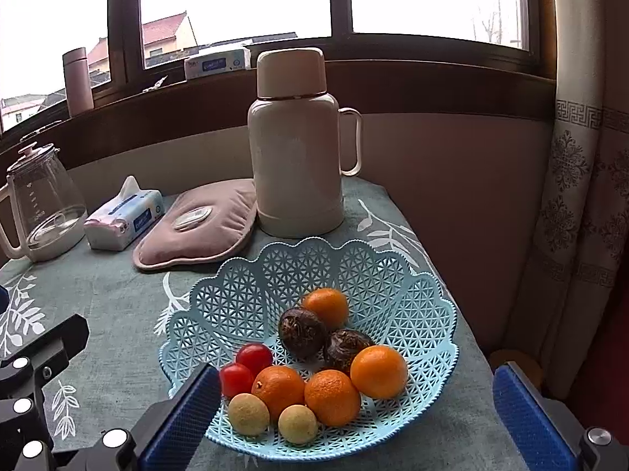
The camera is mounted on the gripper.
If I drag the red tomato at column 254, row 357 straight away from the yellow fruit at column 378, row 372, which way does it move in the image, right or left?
Left.
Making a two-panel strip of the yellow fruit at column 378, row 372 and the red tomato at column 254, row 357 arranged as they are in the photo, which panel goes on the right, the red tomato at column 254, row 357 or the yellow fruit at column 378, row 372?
The yellow fruit.
